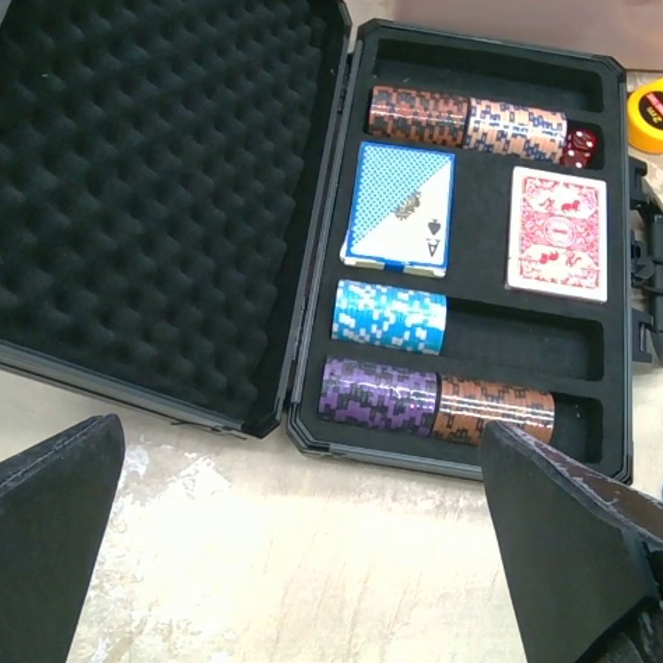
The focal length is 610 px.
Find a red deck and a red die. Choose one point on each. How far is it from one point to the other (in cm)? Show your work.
Red deck: at (557, 234), depth: about 40.2 cm
Red die: at (585, 147), depth: about 44.1 cm
Offset in the image plane: about 7.9 cm
Depth offset = 44.1 - 40.2 = 3.9 cm
Straight-line distance = sqrt(offset in the image plane^2 + depth offset^2) = sqrt(7.9^2 + 3.9^2) = 8.8 cm
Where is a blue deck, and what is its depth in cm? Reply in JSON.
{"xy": [400, 204], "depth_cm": 40.1}
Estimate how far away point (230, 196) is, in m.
0.378
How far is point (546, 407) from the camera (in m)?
0.354
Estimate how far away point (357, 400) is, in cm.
35.2
